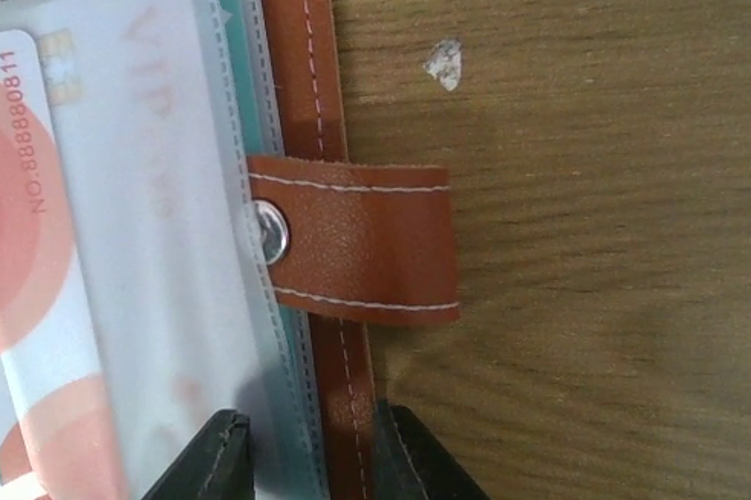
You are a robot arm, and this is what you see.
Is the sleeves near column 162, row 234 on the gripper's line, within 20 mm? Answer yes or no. No.
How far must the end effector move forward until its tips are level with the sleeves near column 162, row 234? 0.012 m.
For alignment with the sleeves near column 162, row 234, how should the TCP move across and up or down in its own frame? Left 0.023 m, up 0.031 m.
